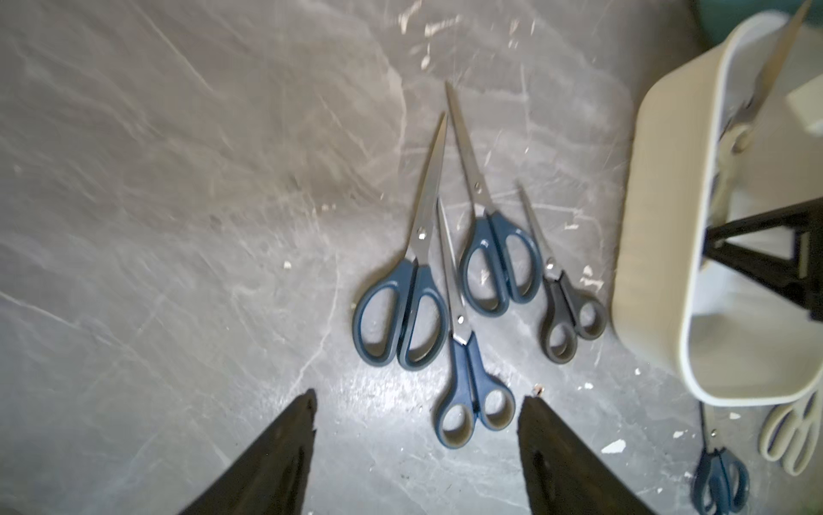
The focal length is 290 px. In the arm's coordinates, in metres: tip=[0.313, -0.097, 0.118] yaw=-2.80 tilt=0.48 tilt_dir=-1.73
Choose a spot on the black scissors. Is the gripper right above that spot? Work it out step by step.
Black scissors: pixel (567, 324)
Where the gripper would land: (374, 320)
Gap right in the image ≈ 0.151 m
Gap up in the image ≈ -0.010 m
Image right, in the arm's axes = (cos(yaw), sin(yaw)) = (cos(-2.80), sin(-2.80)) = (-0.942, -0.335)
Image up, in the arm's axes = (-sin(yaw), cos(yaw)) = (0.335, -0.942)
Move = gap right × image right + gap up × image up = 0.151 × (-0.942, -0.335) + (-0.010) × (0.335, -0.942) = (-0.146, -0.041) m
Target = tip + move = (0.313, -0.097) + (-0.146, -0.041) = (0.167, -0.138) m
Length of the move = √((-0.146)² + (-0.041)²) = 0.152 m
Lined up (within 0.02 m)? 0.152 ≥ 0.02, so no
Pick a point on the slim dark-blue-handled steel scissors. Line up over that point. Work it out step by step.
Slim dark-blue-handled steel scissors: pixel (493, 228)
Where the gripper would land: (374, 320)
Gap right in the image ≈ 0.085 m
Gap up in the image ≈ 0.060 m
Image right, in the arm's axes = (cos(yaw), sin(yaw)) = (cos(-2.80), sin(-2.80)) = (-0.942, -0.335)
Image up, in the arm's axes = (-sin(yaw), cos(yaw)) = (0.335, -0.942)
Move = gap right × image right + gap up × image up = 0.085 × (-0.942, -0.335) + 0.060 × (0.335, -0.942) = (-0.060, -0.085) m
Target = tip + move = (0.313, -0.097) + (-0.060, -0.085) = (0.253, -0.182) m
Length of the move = √((-0.060)² + (-0.085)²) = 0.104 m
Lined up already (within 0.02 m)? 0.104 ≥ 0.02, so no
